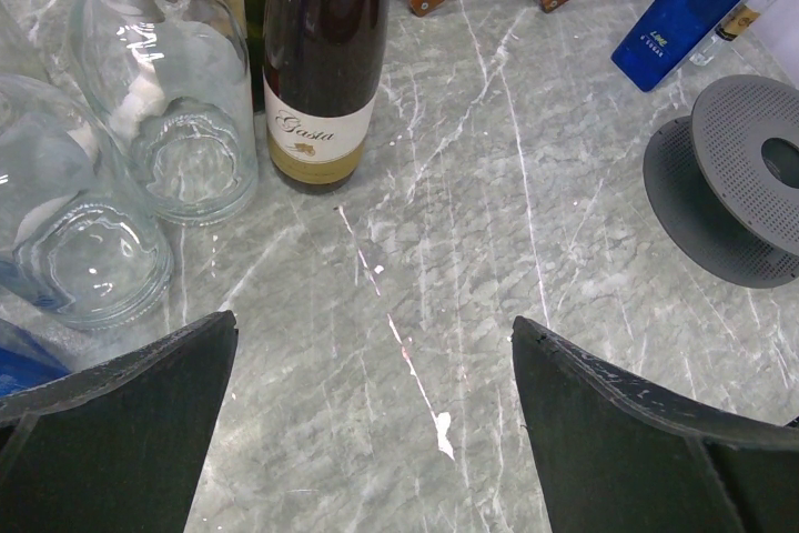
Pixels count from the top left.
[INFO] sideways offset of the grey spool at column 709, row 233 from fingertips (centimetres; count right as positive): +31.2
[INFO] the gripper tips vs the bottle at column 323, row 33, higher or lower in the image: lower
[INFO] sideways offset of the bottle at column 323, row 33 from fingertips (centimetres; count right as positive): -3.2
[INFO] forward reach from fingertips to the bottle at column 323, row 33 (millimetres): 174
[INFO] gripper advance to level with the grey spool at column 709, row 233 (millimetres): 241
